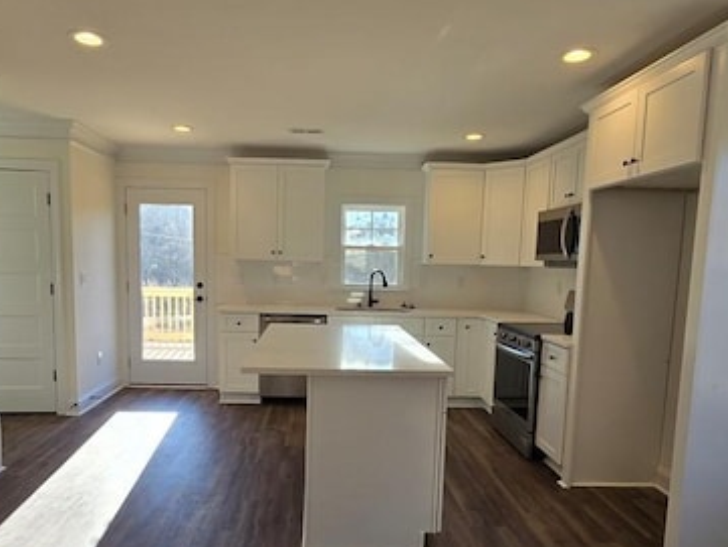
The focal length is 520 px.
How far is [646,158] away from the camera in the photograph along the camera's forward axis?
273 cm

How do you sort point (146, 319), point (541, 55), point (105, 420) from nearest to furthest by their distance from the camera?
point (541, 55) < point (105, 420) < point (146, 319)

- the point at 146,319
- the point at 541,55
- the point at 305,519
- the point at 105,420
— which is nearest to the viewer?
the point at 305,519

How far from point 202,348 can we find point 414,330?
86.8 inches

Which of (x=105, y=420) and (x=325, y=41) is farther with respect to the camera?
(x=105, y=420)

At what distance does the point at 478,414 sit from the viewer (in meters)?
4.91

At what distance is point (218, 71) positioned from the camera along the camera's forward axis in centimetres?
300

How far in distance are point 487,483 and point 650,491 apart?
1006mm

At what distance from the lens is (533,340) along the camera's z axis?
3.81 meters

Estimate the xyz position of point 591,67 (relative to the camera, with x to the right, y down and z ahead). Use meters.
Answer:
(1.18, -1.07, 2.98)

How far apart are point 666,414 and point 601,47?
7.30ft

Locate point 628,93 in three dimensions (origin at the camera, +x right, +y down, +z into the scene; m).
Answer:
(1.35, -0.91, 2.91)

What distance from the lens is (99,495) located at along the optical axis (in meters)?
2.82

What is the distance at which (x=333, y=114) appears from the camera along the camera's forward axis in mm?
3920

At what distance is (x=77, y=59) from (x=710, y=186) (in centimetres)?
312

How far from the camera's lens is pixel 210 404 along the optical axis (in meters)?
4.75

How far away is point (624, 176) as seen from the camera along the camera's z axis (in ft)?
9.63

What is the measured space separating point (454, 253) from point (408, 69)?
2.55 metres

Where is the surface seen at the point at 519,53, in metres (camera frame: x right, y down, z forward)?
(0.75, -1.07, 2.77)

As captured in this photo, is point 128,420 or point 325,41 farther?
point 128,420

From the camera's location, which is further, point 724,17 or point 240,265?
point 240,265

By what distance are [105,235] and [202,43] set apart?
3.00 meters

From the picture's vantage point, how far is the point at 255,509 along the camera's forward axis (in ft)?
9.10
